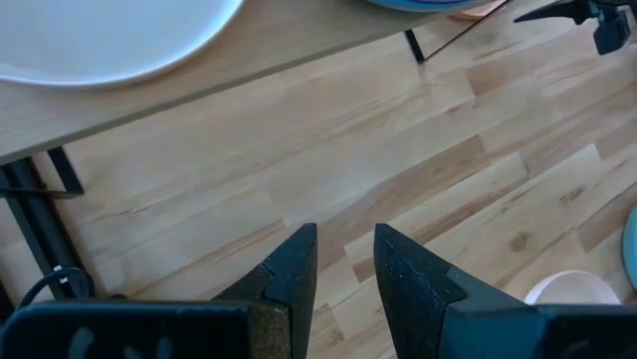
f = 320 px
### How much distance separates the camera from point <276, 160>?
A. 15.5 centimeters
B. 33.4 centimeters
B. 33.4 centimeters

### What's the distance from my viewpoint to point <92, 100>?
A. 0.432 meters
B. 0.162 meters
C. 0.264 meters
B. 0.162 meters

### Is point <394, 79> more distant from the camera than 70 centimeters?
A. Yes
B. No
B. No

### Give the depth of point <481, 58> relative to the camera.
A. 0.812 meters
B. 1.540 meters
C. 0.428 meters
C. 0.428 meters

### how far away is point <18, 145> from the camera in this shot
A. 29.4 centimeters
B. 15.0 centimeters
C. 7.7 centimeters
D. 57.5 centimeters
B. 15.0 centimeters

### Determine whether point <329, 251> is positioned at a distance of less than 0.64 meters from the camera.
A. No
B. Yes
B. Yes

